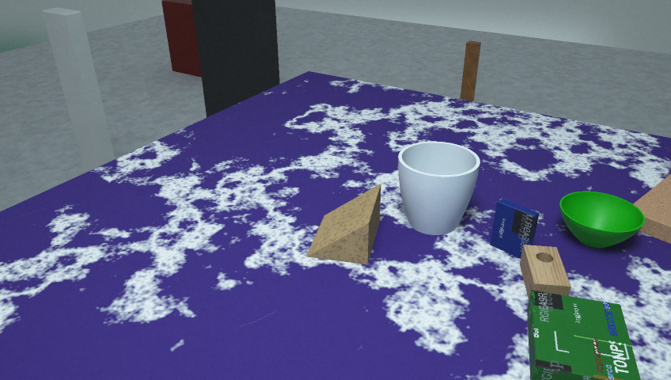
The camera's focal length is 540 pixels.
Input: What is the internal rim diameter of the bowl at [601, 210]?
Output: 8.8 centimetres
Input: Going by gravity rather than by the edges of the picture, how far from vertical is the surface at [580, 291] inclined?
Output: 90°
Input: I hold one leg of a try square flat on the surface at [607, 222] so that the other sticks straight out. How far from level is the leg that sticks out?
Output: 40°
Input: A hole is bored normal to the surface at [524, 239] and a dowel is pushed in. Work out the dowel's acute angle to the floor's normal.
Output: 90°
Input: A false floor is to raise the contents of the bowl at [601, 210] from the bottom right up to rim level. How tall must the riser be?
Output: 3.8 centimetres
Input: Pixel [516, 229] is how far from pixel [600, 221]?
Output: 13.7 centimetres
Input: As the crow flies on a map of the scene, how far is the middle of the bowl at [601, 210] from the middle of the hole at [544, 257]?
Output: 11.5 centimetres
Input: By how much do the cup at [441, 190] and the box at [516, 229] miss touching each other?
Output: 3.3 centimetres
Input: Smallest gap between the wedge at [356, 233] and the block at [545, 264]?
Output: 16.7 centimetres
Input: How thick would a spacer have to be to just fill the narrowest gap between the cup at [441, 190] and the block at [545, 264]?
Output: 8.1 centimetres
